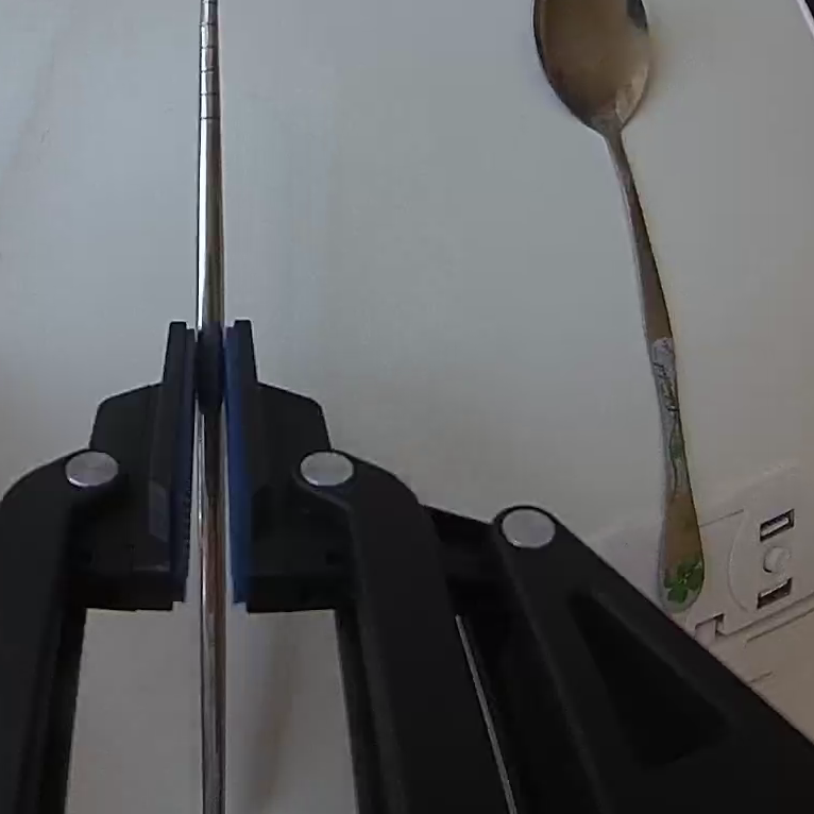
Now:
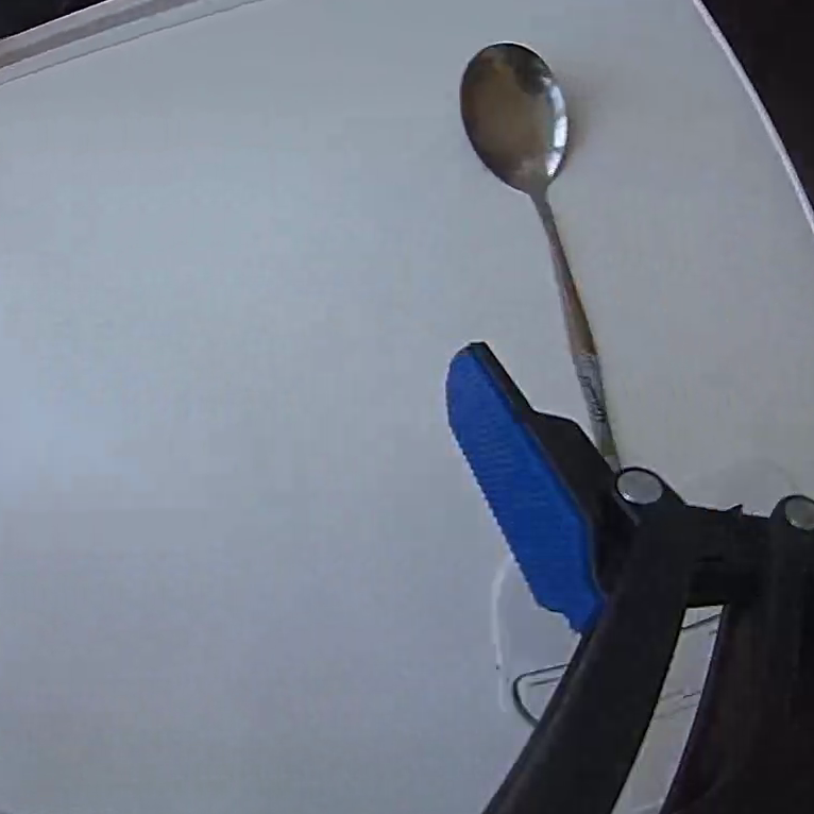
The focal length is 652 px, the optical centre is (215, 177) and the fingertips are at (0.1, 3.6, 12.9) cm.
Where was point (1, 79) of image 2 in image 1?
out of view
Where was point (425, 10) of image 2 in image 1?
out of view
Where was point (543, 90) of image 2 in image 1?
[635, 13]
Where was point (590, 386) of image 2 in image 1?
[665, 376]
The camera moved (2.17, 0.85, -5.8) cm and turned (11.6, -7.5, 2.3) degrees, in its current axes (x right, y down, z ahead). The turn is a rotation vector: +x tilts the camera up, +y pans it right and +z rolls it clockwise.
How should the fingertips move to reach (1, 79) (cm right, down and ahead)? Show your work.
Same point in image 1: out of view, so can't triangulate
Depth by eye ≈ 32.6 cm
Right of the camera ≈ -11.2 cm
Down from the camera ≈ -5.2 cm
Offset = (right, down, depth) − fingertips = (-11.2, -5.2, 32.6) − (0.1, 3.6, 12.9) = (-11.3, -8.8, 19.7) cm
Between the fingers? no
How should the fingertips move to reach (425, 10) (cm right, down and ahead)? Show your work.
Same point in image 1: out of view, so can't triangulate
Depth by eye ≈ 25.1 cm
Right of the camera ≈ 8.6 cm
Down from the camera ≈ -6.9 cm
Offset = (right, down, depth) − fingertips = (8.6, -6.9, 25.1) − (0.1, 3.6, 12.9) = (8.5, -10.5, 12.2) cm
Between the fingers? no
